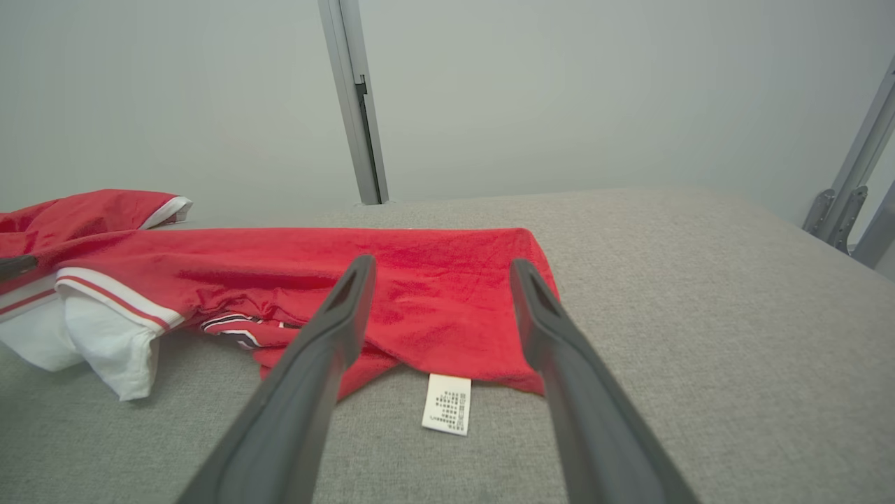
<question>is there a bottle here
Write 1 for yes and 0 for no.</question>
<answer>0</answer>
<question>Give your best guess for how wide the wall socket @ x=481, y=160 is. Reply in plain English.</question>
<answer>I can't tell, because I don't see any wall socket.</answer>
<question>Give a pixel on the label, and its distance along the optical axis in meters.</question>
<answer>x=448, y=403, 0.195 metres</answer>
